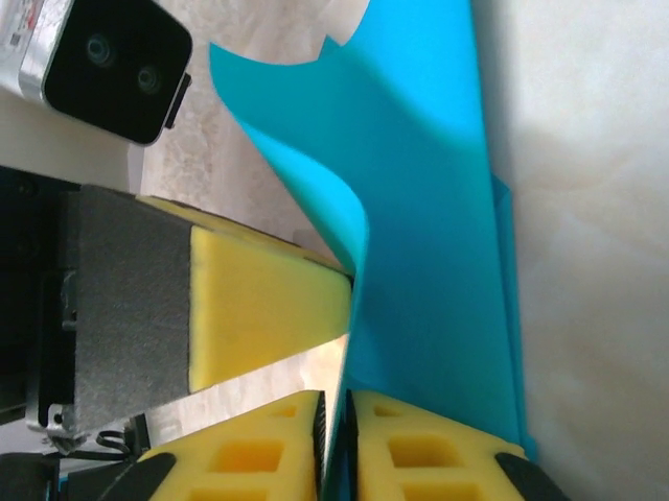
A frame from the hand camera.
the surface at column 35, row 133 vs the paper at column 429, row 240 depth delta (cm) = 2
line length the surface at column 527, row 398 to the paper at column 429, row 240 (cm) = 4
the surface at column 423, row 213 depth (from camera) (cm) = 10
the surface at column 190, row 221 depth estimate (cm) = 9
estimated depth of the surface at column 369, row 136 (cm) = 11
camera depth of the surface at column 572, row 204 (cm) = 7
